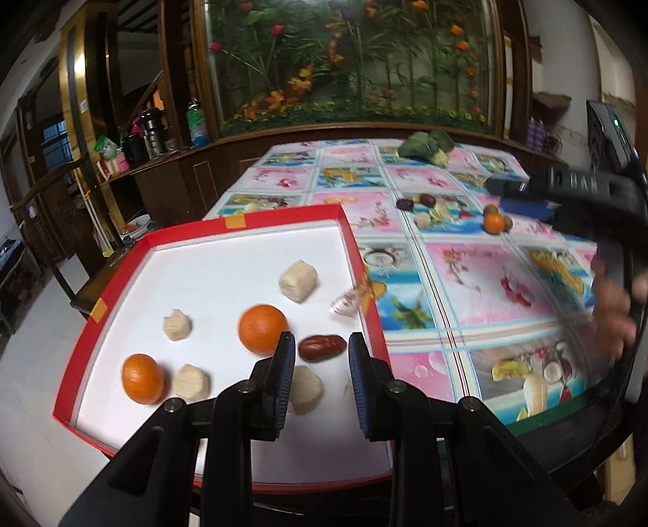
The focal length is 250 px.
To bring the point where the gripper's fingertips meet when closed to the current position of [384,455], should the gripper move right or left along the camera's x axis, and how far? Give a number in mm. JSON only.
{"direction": "right", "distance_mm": 35}

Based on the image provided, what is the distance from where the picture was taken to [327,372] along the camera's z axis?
15.2cm

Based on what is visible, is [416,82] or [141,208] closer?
[416,82]

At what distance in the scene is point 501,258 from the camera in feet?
0.800

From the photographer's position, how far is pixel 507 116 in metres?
1.071

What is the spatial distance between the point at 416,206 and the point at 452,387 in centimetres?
27.8

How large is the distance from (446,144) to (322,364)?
23.57 inches

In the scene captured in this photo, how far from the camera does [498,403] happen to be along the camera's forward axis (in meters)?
0.123

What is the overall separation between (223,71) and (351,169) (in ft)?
4.258

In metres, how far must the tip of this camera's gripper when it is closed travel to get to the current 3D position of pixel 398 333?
0.080

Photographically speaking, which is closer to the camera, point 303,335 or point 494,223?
point 303,335

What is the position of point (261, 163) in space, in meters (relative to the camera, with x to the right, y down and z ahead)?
(-0.145, -0.266, 0.548)

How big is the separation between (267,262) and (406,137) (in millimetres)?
1330

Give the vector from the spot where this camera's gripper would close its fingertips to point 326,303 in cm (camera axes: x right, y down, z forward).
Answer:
(0.4, -1.2, 6.8)

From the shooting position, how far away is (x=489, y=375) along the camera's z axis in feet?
0.463

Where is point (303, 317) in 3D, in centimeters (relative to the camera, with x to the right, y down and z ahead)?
(-1.4, 3.3, 18.8)

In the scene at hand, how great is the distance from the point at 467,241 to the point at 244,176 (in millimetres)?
434

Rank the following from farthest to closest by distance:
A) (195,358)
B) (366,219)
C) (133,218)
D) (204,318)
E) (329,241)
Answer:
(133,218) → (366,219) → (329,241) → (204,318) → (195,358)

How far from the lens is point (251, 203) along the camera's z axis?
382mm

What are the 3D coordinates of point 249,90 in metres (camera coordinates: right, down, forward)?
(-0.423, -1.073, 1.128)

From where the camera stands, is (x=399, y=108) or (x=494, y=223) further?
(x=399, y=108)

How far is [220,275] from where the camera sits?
23.6 cm

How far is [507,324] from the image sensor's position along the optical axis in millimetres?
173

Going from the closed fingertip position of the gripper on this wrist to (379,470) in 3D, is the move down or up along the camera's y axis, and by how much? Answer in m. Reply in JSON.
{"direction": "down", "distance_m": 0.071}

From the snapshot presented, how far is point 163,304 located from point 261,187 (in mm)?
296

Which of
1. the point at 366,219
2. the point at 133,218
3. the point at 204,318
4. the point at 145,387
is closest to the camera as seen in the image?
the point at 145,387

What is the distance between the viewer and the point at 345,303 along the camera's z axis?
0.557ft
